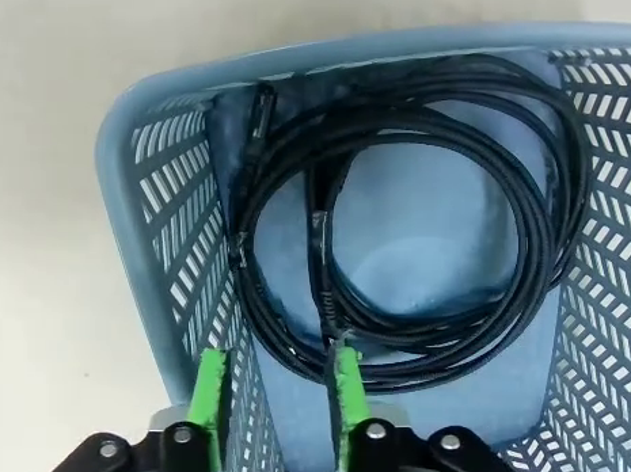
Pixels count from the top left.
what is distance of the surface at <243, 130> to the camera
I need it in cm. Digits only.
24.3
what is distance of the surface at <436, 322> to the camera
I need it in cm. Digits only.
28.7
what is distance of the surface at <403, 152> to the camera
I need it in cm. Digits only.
25.6
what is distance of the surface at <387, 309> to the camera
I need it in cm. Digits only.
28.9
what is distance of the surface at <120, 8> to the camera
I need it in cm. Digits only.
22.1
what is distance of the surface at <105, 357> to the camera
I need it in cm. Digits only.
29.4
